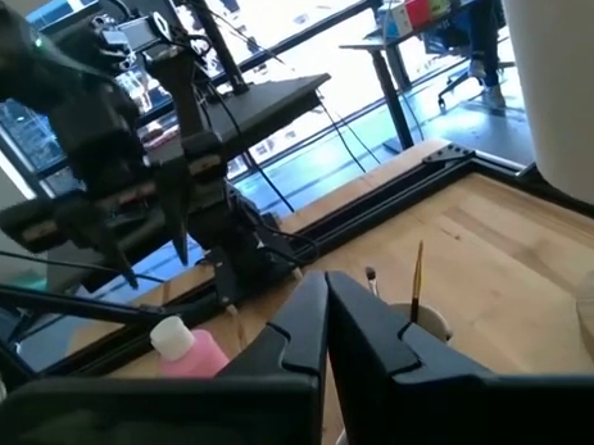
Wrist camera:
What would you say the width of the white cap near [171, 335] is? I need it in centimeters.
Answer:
2.7 centimeters
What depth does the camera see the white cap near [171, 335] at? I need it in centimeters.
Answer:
31.5 centimeters
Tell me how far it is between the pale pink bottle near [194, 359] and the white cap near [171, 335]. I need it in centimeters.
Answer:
2.6 centimeters
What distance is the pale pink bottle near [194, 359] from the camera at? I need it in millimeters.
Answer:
317 millimeters
